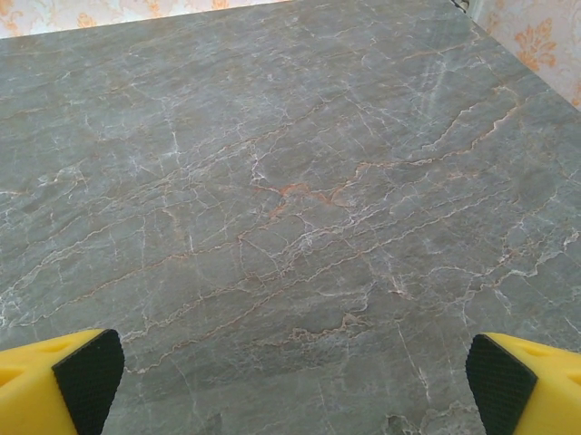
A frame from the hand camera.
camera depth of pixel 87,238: 19 centimetres
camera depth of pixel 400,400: 14 centimetres
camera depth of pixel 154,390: 14 centimetres
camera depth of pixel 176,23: 35 centimetres
